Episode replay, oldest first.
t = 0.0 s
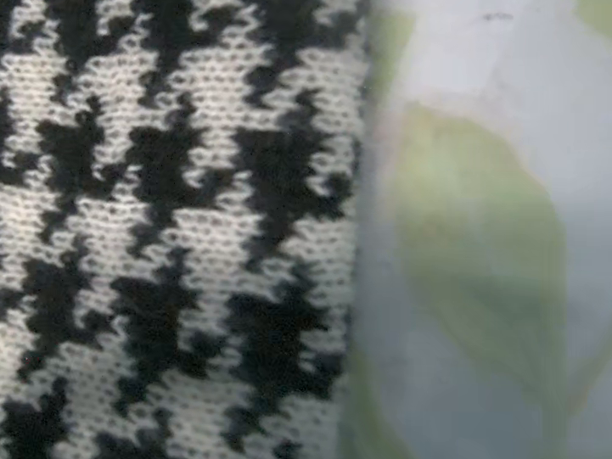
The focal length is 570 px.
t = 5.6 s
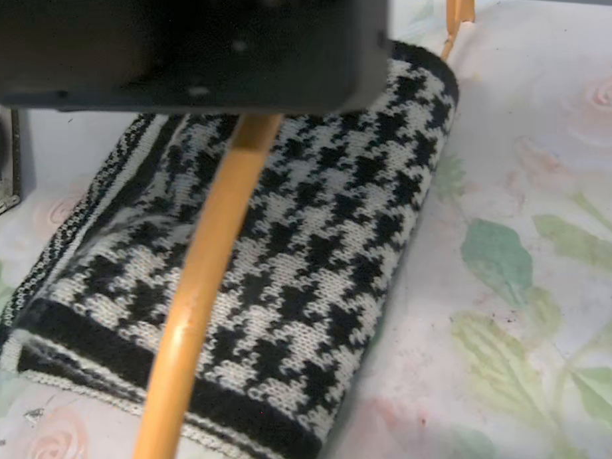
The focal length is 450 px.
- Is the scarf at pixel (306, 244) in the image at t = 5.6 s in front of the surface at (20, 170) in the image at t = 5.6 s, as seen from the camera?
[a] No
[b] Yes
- b
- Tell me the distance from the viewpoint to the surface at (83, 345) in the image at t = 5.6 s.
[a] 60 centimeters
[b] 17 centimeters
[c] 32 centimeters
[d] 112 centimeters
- b
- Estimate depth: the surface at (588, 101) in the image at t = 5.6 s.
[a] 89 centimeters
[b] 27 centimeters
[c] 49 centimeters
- b
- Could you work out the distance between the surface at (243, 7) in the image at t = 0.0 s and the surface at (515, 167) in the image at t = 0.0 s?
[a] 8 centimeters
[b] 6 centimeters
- b
